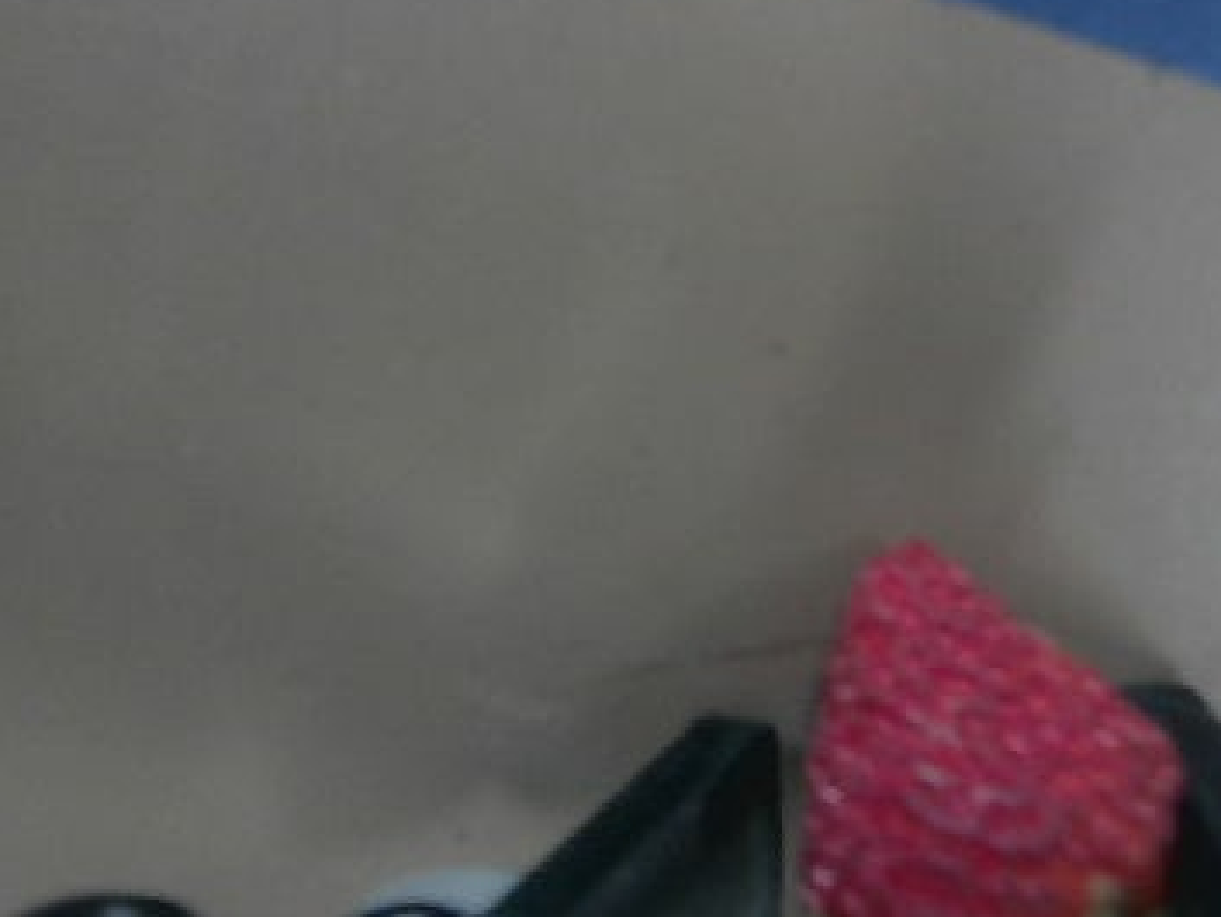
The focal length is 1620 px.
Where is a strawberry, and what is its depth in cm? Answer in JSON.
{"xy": [990, 790], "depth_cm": 11.6}
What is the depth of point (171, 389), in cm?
11.8
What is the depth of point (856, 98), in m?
0.116
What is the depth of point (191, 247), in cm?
11.3
